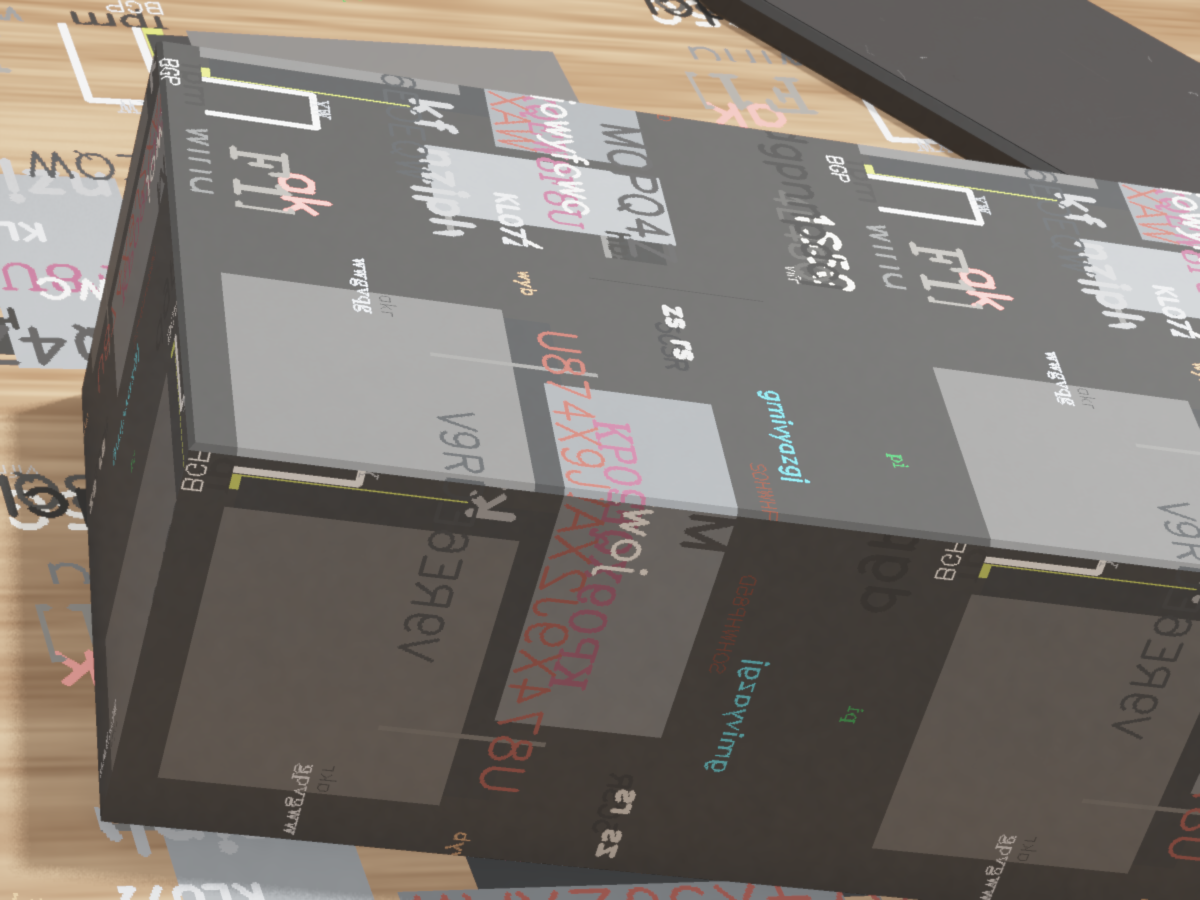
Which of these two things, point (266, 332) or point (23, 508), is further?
point (23, 508)

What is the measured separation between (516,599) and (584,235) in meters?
0.067

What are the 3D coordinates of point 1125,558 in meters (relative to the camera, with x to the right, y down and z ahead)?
(0.073, 0.015, 0.536)

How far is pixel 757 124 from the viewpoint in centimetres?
74.4

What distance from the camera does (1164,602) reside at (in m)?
0.541

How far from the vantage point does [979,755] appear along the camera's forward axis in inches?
21.83

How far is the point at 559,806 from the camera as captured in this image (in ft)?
1.803

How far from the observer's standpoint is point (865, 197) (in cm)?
59.7

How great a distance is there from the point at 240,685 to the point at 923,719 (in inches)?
3.83

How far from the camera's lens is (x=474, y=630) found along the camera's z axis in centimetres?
52.8

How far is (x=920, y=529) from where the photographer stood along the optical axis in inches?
20.81

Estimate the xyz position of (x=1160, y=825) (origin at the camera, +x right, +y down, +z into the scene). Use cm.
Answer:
(8.2, 5.5, 56.8)

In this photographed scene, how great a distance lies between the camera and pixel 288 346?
526 millimetres

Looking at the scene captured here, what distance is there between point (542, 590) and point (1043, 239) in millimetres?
119

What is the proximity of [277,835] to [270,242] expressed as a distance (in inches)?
3.29

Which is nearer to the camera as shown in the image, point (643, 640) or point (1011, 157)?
point (643, 640)

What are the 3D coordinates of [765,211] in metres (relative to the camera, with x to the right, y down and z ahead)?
(0.025, -0.036, 0.586)

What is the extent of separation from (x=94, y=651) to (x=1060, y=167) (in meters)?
0.254

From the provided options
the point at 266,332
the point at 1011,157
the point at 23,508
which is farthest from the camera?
the point at 1011,157

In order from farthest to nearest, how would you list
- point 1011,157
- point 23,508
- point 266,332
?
point 1011,157, point 23,508, point 266,332

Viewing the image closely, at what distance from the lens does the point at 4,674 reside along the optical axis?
22.08 inches

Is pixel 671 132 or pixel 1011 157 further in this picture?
pixel 1011 157
